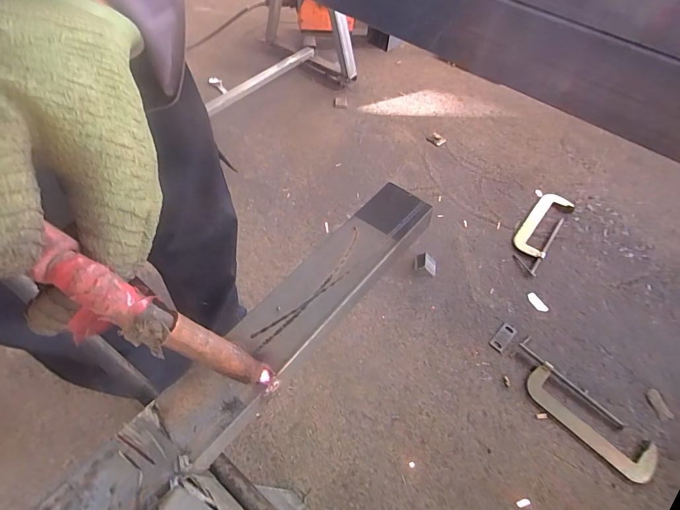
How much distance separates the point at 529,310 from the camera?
3.949ft

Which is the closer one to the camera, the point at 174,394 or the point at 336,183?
the point at 174,394

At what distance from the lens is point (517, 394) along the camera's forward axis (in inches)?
40.94

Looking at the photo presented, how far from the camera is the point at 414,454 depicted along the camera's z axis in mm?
923

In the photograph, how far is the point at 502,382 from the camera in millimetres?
1056

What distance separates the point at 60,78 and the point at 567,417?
1.240m

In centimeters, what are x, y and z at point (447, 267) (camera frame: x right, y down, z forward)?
(37.1, 4.2, 127.9)

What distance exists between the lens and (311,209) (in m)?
1.345

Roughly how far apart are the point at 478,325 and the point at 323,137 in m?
1.011

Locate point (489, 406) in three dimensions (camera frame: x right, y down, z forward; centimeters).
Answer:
(40.5, 41.0, 100.7)

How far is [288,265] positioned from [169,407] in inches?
38.81

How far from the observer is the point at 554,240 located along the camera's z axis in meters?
1.420

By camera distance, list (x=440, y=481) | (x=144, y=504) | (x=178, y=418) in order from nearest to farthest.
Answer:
(x=144, y=504) < (x=178, y=418) < (x=440, y=481)

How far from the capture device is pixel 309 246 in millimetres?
1235

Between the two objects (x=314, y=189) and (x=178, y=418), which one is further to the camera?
(x=314, y=189)

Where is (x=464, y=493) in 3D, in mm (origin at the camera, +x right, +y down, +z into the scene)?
(297, 569, 889)

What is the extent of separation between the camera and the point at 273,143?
156.1 centimetres

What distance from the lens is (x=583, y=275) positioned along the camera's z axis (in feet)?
4.360

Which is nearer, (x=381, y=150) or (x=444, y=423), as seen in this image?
(x=444, y=423)

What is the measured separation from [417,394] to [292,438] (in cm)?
34.7

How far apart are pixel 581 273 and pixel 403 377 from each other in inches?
31.59

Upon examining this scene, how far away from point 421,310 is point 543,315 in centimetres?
41.2

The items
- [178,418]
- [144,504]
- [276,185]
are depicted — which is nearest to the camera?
[144,504]
